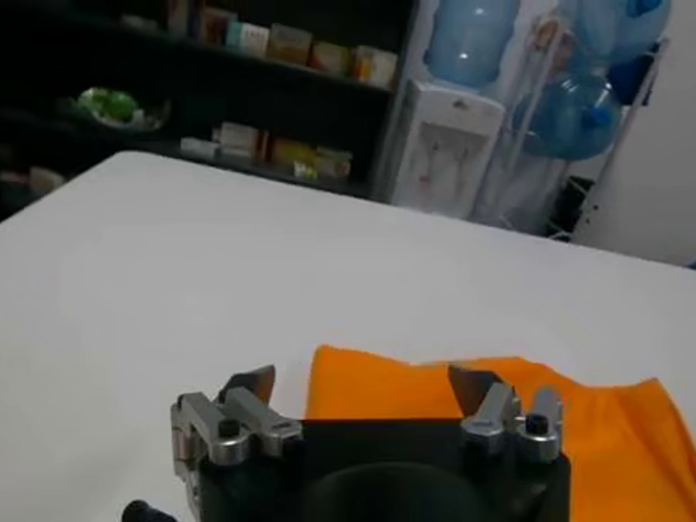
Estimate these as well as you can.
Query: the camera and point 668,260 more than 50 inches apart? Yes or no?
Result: Yes
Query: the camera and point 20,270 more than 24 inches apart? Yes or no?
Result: No
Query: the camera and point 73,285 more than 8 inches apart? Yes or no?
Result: Yes
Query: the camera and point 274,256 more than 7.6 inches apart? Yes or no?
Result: Yes
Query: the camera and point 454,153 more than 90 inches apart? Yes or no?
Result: No
